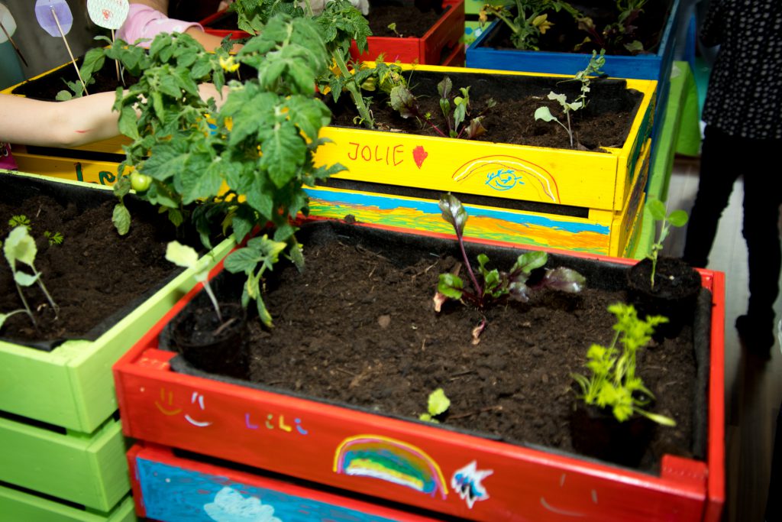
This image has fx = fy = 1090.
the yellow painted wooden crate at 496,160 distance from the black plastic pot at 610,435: 48 cm
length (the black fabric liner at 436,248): 62 cm
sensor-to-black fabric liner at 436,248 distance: 141 cm
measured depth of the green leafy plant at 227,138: 127 cm
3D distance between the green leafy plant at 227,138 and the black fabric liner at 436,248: 31 cm
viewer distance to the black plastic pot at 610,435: 110 cm
